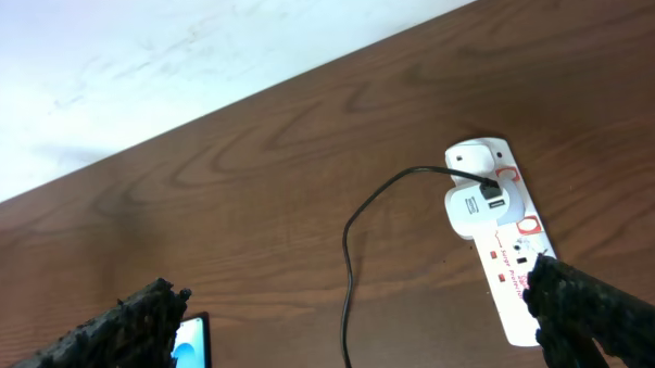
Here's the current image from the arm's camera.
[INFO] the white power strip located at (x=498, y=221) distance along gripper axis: 0.203 m
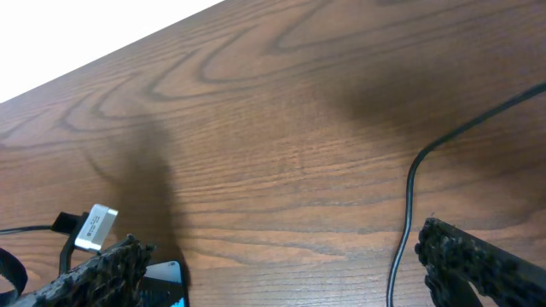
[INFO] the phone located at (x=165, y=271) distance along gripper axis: 0.152 m
